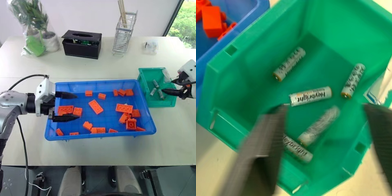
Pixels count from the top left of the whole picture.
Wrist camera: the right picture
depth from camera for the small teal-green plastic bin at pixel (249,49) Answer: 13.3cm
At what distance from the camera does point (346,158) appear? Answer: 10.9cm
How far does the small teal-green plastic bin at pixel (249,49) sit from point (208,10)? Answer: 13.4cm
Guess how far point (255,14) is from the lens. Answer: 16.4cm
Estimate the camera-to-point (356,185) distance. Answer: 16.3cm
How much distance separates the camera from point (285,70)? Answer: 21.5cm
